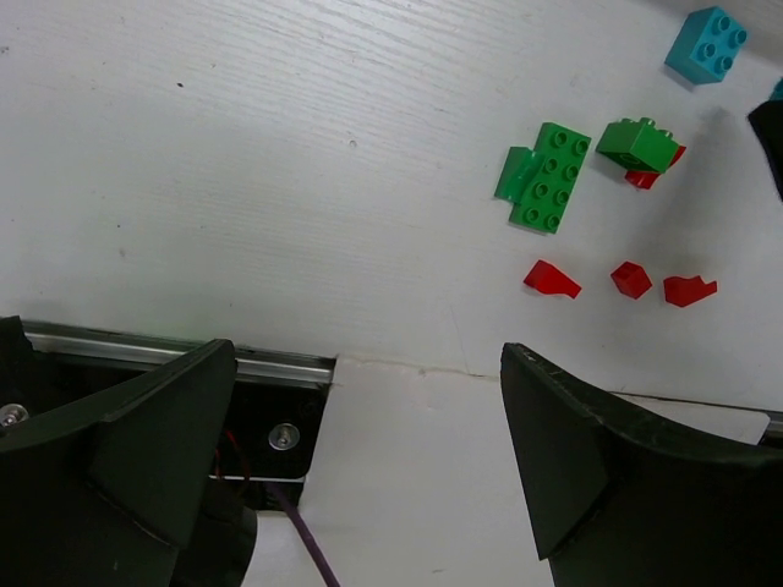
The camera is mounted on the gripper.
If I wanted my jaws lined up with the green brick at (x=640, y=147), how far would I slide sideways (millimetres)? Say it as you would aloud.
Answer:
one hundred fifty-eight millimetres right
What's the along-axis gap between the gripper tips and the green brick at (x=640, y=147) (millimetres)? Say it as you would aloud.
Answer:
one hundred sixty-nine millimetres
